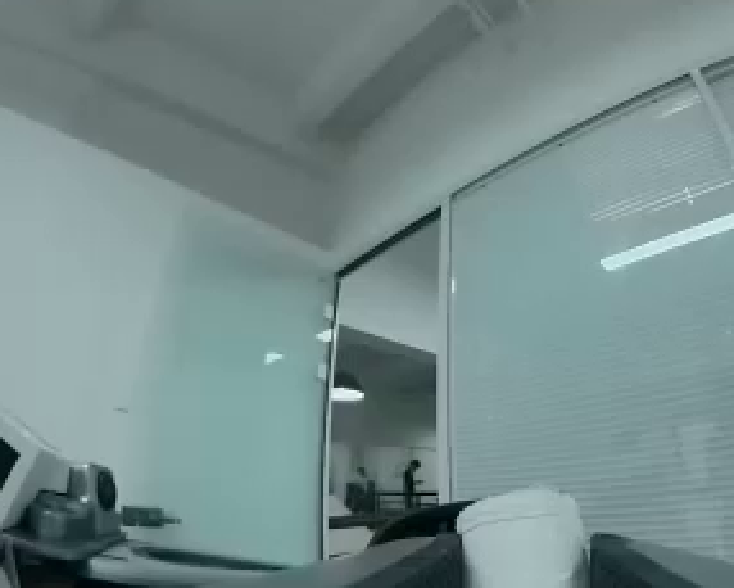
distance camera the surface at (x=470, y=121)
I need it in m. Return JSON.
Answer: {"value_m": 1.771}
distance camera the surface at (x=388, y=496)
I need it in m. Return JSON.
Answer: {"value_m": 1.506}
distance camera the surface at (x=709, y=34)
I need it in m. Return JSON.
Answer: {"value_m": 0.887}
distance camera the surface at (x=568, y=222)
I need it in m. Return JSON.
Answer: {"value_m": 1.108}
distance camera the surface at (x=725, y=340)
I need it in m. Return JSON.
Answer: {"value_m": 0.604}
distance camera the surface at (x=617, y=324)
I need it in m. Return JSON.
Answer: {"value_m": 0.854}
